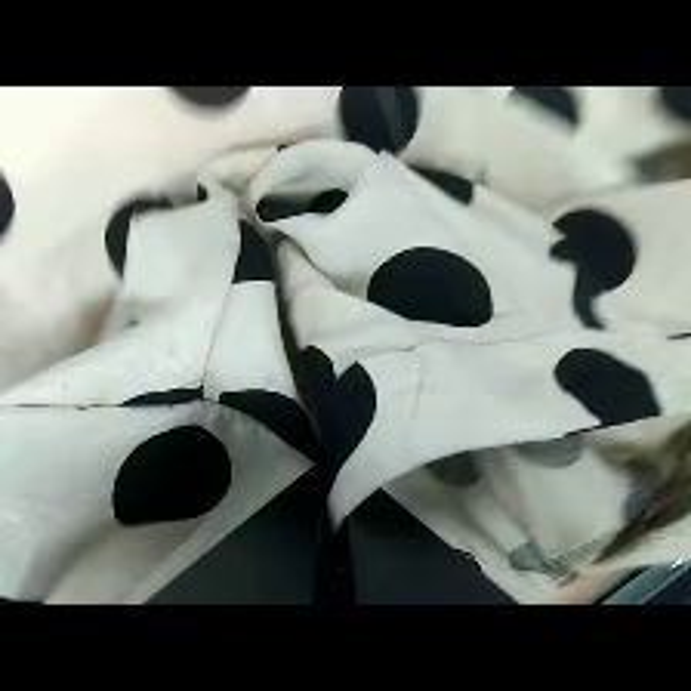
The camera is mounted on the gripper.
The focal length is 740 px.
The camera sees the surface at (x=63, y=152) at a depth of 212 mm.
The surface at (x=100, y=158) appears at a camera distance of 214 mm.
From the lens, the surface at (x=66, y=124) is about 211 mm away.
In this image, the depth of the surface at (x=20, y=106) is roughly 208 mm.
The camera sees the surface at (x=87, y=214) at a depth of 216 mm.
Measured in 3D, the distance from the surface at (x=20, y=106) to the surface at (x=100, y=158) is 25 mm.
